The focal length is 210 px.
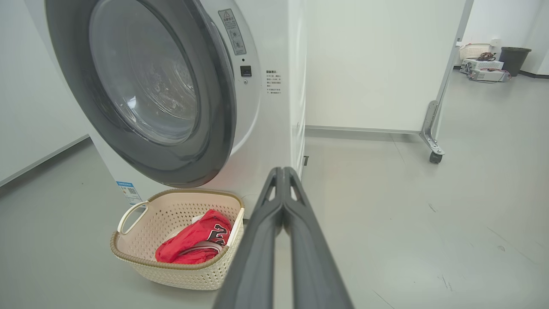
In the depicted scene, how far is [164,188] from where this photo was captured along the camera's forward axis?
585mm

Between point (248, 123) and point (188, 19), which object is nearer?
point (188, 19)

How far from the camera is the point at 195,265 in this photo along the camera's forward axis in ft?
1.233

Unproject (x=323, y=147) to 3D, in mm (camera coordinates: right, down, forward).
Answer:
(231, -24, 971)

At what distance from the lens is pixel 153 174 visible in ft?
1.554

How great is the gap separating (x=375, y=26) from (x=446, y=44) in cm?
25.6

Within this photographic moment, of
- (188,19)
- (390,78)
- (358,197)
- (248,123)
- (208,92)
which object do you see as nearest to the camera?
(188,19)

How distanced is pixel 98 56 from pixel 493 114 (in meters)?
1.835

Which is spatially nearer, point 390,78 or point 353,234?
point 353,234

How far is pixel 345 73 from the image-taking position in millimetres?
846

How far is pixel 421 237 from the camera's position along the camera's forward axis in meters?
0.548

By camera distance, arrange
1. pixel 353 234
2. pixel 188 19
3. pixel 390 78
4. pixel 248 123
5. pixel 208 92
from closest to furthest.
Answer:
1. pixel 188 19
2. pixel 208 92
3. pixel 248 123
4. pixel 353 234
5. pixel 390 78

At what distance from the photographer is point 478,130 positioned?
1.028m

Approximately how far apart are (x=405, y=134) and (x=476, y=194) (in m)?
0.432

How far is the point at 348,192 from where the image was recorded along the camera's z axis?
714mm

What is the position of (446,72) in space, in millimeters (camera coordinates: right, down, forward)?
(649, -301, 765)

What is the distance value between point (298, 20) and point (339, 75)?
0.525 m

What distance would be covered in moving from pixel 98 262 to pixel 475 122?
1723 millimetres

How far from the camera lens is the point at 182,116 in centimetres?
48.5

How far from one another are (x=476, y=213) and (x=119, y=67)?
1020 millimetres

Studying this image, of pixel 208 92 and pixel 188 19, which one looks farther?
pixel 208 92

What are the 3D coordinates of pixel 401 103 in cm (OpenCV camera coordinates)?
(53.4, -20.7, 86.7)

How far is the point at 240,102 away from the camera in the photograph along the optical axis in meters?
0.424
